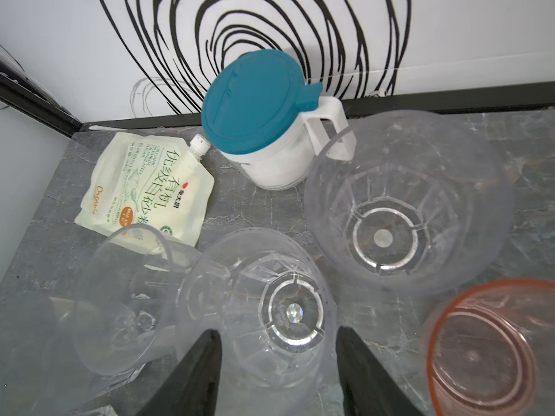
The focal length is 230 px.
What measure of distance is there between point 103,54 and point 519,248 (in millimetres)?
472

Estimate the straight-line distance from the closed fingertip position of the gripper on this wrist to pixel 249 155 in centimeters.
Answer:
11.6

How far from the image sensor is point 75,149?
0.41 meters

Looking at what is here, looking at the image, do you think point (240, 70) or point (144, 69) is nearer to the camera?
point (240, 70)

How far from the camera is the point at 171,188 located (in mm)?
272

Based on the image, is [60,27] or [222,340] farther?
[60,27]

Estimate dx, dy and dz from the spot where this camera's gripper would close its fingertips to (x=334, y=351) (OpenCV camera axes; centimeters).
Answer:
(4.4, 5.0, 7.9)

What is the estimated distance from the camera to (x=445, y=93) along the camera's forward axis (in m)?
0.22

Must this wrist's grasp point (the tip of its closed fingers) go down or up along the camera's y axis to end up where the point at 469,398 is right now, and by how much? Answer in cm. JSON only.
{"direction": "down", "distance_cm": 5.7}

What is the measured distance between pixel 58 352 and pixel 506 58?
52.8cm

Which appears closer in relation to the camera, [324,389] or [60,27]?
[324,389]

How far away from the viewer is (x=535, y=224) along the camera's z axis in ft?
0.51

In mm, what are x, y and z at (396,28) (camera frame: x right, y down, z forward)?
(100, -142, 195)

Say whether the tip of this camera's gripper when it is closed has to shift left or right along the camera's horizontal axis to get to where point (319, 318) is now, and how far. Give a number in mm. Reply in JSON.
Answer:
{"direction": "right", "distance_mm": 33}

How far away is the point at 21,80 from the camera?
15.52 inches

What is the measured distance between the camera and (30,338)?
296mm

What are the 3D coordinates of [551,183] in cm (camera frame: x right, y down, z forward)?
(18.7, -1.6, 15.9)

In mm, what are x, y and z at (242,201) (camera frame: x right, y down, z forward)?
(-36, -6, 245)

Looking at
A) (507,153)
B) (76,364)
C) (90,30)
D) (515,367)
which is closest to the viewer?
(515,367)

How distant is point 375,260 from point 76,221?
0.38m

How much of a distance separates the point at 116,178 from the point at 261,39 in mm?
245

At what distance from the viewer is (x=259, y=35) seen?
23.2cm

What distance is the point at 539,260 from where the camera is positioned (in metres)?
0.15

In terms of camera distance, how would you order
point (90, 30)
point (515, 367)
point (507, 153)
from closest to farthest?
point (515, 367)
point (507, 153)
point (90, 30)

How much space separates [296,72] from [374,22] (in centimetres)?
9.5

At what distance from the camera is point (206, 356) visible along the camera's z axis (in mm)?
78

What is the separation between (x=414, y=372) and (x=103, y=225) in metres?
0.36
